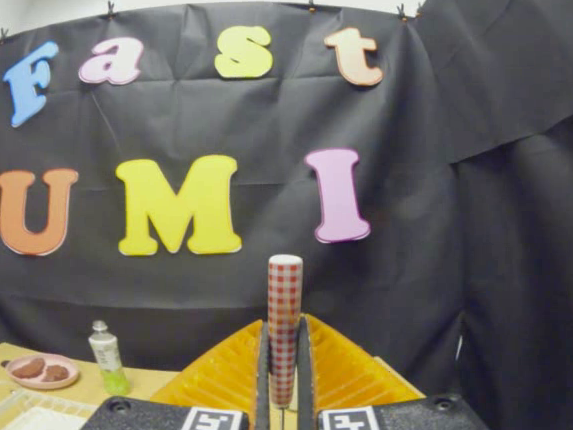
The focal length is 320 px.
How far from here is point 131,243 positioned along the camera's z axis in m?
0.849

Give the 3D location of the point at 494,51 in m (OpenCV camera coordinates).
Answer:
(0.590, -0.515, 0.646)

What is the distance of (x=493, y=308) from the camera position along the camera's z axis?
784mm

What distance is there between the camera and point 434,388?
3.012 feet

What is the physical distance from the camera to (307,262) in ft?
3.013

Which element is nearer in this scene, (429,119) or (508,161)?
(508,161)

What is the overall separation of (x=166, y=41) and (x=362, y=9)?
31.79 inches

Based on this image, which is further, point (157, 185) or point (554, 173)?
point (157, 185)

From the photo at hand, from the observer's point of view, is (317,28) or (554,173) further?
(317,28)

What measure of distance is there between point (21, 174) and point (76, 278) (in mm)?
442

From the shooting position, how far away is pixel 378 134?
3.198ft

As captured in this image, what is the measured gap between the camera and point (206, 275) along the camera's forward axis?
0.871 metres

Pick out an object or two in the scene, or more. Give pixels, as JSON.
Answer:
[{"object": "orange basket", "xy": [228, 375]}, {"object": "spoon", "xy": [285, 328]}, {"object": "transparent dish rack", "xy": [23, 423]}]

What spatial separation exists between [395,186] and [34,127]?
49.23 inches

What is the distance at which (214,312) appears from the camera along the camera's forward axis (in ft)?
2.819

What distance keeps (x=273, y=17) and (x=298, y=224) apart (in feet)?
2.957

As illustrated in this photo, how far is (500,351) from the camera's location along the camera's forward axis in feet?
2.350

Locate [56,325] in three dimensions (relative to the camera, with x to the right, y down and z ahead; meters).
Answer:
(-0.720, 0.416, 0.761)
